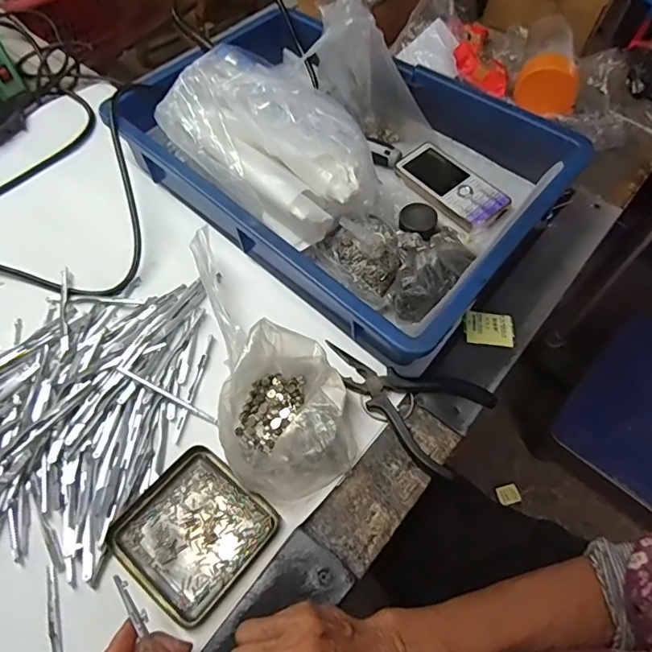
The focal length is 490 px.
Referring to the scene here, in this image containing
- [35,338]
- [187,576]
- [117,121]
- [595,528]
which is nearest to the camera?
[187,576]

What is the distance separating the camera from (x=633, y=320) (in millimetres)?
1116

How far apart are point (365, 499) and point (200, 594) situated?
13.9 cm

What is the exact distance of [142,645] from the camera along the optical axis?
0.287 m

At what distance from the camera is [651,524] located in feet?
3.263

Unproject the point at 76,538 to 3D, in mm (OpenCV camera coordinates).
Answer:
(-187, 159, 370)

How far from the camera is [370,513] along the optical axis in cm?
38.6

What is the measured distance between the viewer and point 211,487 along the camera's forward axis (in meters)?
0.393

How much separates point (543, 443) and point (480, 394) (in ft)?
2.640

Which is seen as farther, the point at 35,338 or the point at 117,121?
the point at 117,121

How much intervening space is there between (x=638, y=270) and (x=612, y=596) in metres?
1.231

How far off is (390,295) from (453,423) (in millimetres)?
130

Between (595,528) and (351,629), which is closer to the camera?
(351,629)

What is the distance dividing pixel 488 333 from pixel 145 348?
1.037ft

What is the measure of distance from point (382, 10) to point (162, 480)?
2.198 ft

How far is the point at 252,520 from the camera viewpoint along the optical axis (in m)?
0.380

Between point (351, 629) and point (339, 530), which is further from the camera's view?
point (339, 530)

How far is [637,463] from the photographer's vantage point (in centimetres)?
99.3

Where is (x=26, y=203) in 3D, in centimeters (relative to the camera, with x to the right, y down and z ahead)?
(-32.8, -13.4, 53.9)

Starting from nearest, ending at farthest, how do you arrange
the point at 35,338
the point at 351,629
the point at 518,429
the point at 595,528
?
the point at 351,629
the point at 35,338
the point at 595,528
the point at 518,429

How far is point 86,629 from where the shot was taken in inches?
13.56

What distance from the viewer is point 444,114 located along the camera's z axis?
0.553 metres

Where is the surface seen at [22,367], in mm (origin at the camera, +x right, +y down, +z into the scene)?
(-265, 36, 432)
